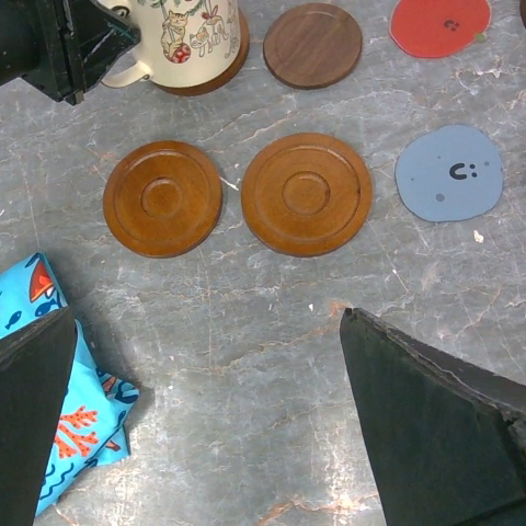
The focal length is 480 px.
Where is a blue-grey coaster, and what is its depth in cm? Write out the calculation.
Pixel: (447, 170)
Edges: (399, 192), (500, 158)
Size in the image = √((500 - 399)² + (192 - 158)²) = 107 px
True size ≈ 8.5 cm
Depth = focal length × true size / size in the image = 480 × 8.5 / 107 = 38.1 cm
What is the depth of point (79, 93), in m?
0.321
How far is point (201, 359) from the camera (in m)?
0.395
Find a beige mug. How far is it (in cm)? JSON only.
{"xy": [185, 52], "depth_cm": 39.5}
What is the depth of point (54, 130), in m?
0.473
